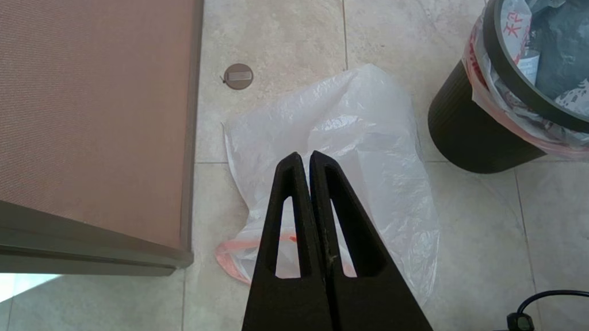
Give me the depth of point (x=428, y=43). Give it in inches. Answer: 33.0
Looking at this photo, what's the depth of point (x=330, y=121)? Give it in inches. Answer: 23.3
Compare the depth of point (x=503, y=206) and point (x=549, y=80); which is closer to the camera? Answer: point (x=549, y=80)
